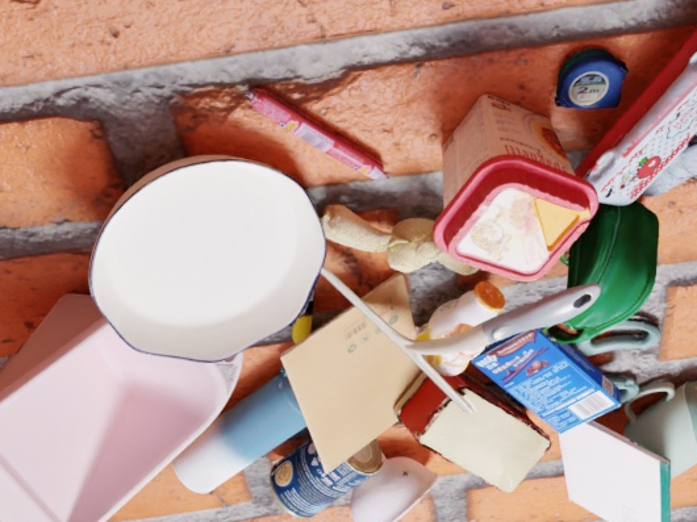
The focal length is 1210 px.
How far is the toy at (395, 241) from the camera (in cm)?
111.0
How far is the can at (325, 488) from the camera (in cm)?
135.9
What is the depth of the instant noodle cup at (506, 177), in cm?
102.4
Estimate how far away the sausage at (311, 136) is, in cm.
102.5
